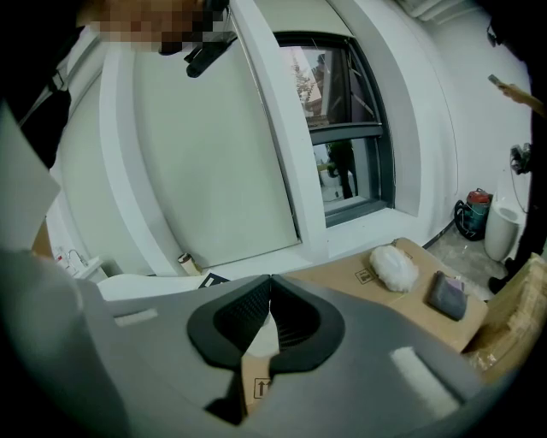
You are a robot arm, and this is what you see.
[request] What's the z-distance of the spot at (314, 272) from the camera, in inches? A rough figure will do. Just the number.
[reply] 18
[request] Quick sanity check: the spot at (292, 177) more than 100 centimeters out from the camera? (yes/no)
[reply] No
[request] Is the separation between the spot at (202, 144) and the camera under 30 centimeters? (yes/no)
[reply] No
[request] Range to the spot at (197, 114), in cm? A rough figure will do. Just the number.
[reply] 52
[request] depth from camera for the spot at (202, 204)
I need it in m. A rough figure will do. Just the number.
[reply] 0.69
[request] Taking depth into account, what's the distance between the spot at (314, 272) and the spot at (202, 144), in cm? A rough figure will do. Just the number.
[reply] 81
